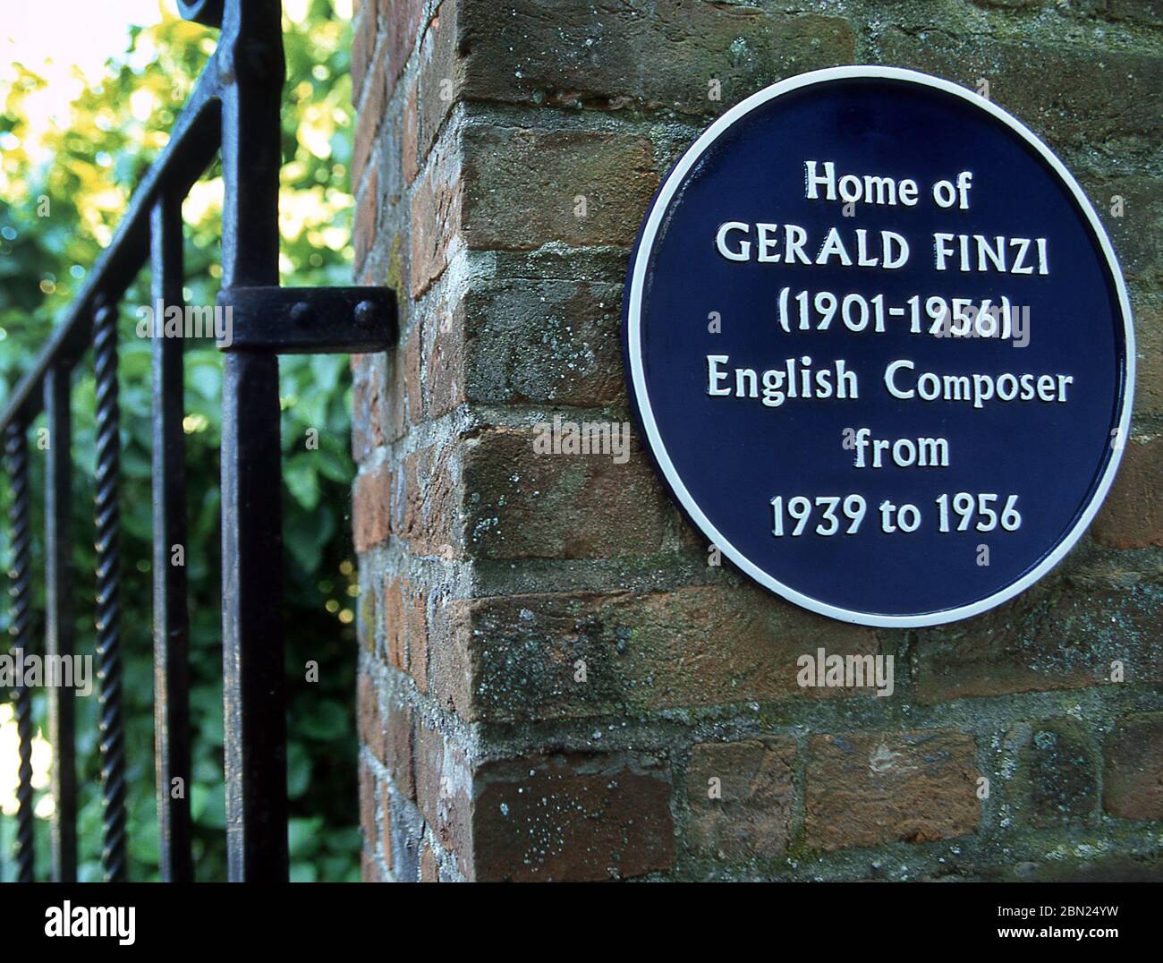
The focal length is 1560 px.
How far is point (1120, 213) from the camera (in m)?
0.866
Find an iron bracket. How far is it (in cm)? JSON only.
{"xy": [309, 321], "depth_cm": 86.4}
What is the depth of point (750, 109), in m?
0.799
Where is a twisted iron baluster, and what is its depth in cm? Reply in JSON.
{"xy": [107, 584], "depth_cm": 102.1}
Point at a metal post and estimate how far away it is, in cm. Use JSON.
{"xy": [169, 562], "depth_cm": 92.7}
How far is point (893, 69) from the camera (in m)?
0.820
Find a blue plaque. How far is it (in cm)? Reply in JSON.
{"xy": [879, 345], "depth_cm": 81.1}
